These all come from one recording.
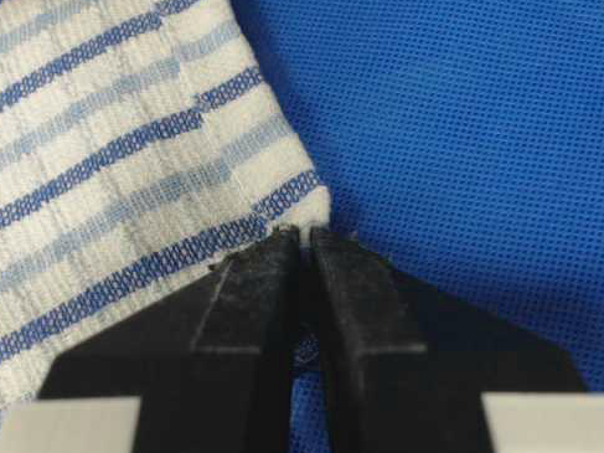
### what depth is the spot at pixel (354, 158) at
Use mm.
Roughly 167 mm

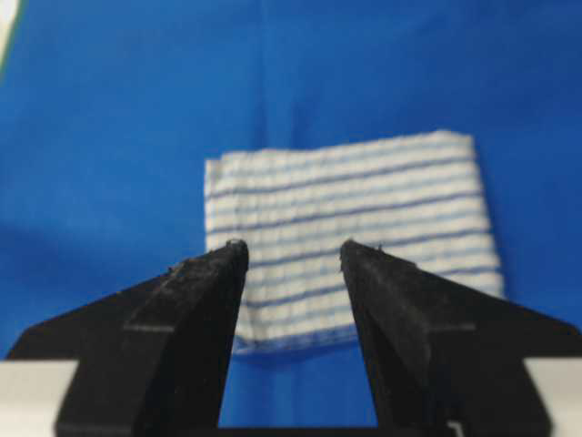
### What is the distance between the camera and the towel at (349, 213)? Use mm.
Roughly 394 mm

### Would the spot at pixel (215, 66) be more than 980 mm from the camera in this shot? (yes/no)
No

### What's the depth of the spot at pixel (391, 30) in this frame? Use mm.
Roughly 465 mm

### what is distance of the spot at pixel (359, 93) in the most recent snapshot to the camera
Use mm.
Roughly 445 mm

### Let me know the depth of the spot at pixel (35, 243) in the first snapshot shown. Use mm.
Roughly 175 mm

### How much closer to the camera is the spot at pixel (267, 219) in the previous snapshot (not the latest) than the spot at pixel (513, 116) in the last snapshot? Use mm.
250 mm

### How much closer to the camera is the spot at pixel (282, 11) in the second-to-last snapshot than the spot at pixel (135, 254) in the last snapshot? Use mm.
229 mm

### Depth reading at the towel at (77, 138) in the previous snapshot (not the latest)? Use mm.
Roughly 178 mm

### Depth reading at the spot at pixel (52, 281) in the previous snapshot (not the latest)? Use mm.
Roughly 173 mm

